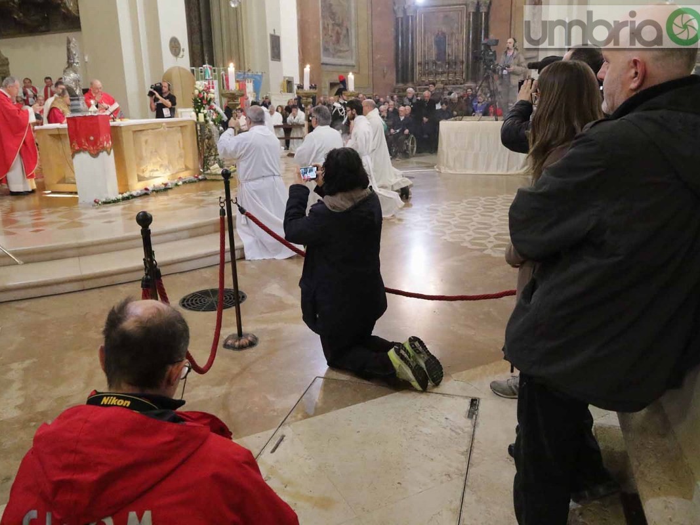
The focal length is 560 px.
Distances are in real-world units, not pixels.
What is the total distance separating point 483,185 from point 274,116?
6.61 m

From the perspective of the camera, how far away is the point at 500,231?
7.45 m

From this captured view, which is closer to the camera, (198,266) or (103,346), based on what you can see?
(103,346)

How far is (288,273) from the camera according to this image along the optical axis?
5978 millimetres

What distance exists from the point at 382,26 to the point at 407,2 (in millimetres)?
1248

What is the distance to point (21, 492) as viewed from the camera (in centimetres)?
120

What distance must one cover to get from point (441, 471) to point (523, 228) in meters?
1.47

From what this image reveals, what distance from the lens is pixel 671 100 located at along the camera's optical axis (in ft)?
4.81

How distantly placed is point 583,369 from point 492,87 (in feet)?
55.8

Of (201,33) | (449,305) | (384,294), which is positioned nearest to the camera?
(384,294)

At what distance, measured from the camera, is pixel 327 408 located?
128 inches

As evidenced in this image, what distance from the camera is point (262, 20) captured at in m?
16.7

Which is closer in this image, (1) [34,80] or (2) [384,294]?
(2) [384,294]

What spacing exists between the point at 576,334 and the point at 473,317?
306 cm

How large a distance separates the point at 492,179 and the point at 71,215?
26.9 feet

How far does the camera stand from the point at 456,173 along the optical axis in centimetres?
1289

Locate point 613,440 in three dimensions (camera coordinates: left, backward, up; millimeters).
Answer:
(-1171, -2534, -791)

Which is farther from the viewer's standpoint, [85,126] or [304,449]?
[85,126]

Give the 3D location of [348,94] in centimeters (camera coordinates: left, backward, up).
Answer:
(4, -1088, 323)

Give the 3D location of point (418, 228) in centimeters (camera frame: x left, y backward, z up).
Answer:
(-93, -773, 47)

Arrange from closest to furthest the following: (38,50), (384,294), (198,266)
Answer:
(384,294) < (198,266) < (38,50)

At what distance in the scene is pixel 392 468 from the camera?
2.67m

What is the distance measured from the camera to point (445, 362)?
384cm
